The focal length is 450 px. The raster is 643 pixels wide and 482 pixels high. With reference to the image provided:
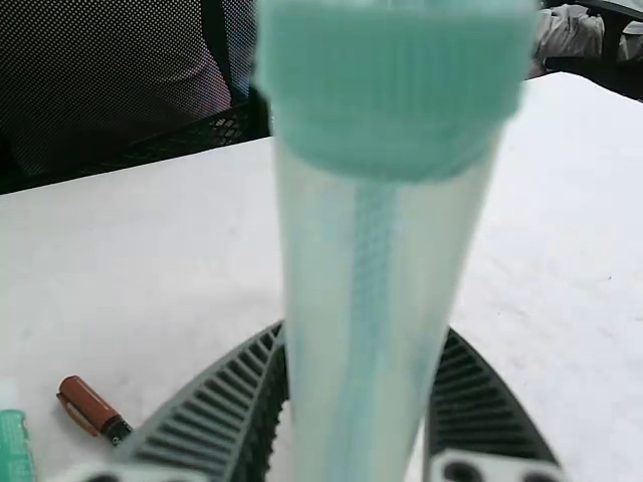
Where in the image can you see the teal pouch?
(387,151)

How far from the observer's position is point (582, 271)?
332 mm

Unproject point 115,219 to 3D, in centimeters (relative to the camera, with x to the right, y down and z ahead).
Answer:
(-16.6, -1.8, 36.6)

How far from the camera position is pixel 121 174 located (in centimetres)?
42.1

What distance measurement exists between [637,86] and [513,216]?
5.544 ft

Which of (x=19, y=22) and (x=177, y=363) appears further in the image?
(x=19, y=22)

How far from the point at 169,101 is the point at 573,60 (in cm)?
169.6

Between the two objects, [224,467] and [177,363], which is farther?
[177,363]

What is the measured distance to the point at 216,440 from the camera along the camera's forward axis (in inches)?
3.39

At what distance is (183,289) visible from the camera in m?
0.305

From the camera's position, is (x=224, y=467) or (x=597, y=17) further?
(x=597, y=17)

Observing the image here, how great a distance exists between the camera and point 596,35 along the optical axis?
65.58 inches

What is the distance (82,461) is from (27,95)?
1.737 feet

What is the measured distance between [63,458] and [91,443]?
0.013 metres

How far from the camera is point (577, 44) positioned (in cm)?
172.3

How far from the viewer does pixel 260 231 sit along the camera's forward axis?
355mm

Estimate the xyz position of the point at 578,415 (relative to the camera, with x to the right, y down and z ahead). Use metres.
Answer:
(0.137, 0.093, 0.244)

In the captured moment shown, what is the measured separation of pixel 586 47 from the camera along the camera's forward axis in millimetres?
1706
